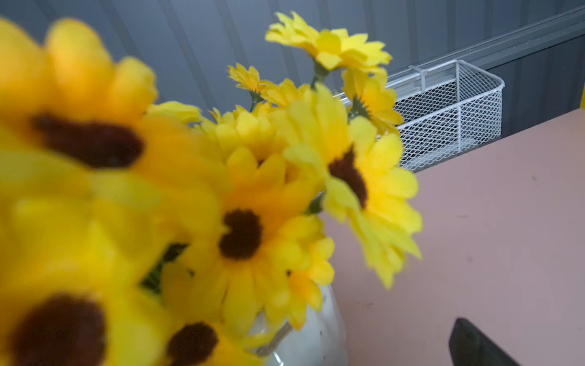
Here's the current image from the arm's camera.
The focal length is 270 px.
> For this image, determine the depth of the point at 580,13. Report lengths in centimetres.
37.1cm or so.
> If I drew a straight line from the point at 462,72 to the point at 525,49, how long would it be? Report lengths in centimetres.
About 12.9cm apart.
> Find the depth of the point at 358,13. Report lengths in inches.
The camera is 12.4in from the point at 358,13.
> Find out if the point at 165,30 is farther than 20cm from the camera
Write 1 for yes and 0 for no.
1
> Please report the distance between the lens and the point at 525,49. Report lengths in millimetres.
Estimated at 376mm.
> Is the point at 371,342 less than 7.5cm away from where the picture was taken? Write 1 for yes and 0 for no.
0
